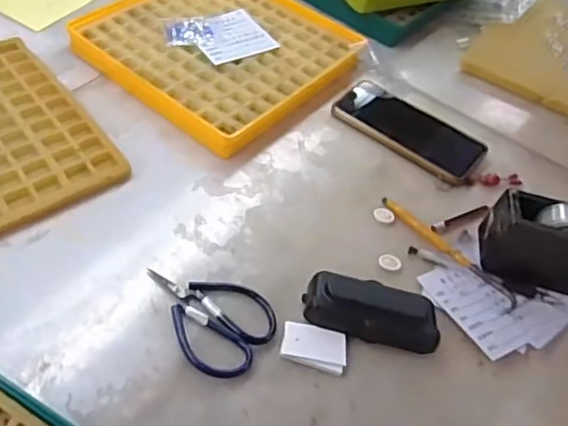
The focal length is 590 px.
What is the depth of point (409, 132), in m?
0.674
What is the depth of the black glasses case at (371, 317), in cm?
50.4
